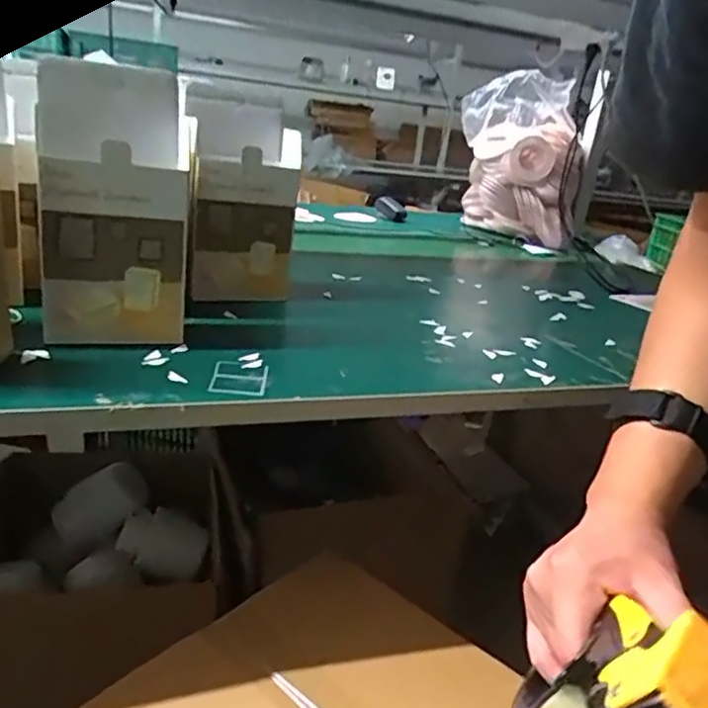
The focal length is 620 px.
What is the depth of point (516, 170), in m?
1.42
